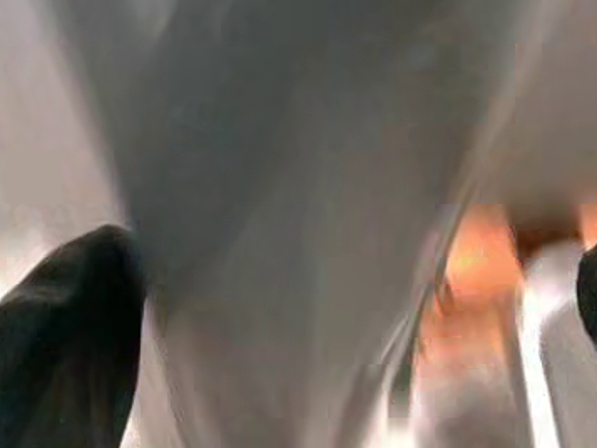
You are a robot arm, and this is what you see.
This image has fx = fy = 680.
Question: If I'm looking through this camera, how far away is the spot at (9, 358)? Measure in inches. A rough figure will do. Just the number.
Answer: 3

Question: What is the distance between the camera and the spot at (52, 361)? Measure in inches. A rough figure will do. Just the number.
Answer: 3

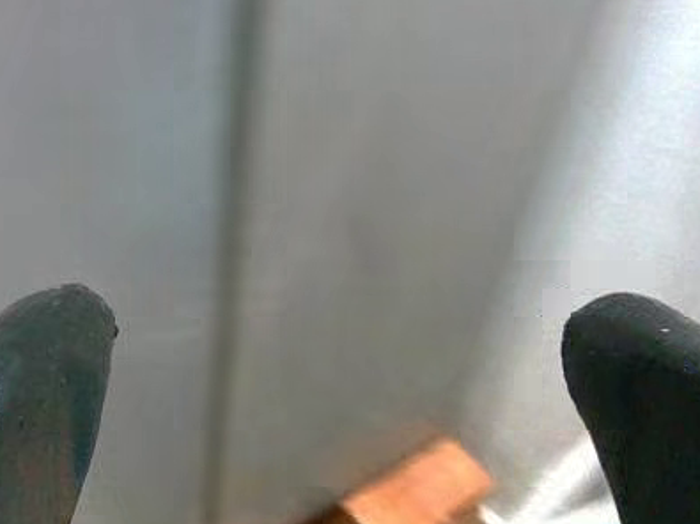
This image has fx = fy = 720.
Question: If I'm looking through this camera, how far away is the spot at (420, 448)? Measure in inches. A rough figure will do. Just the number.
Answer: 36

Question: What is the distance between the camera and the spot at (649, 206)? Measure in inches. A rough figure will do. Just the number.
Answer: 29

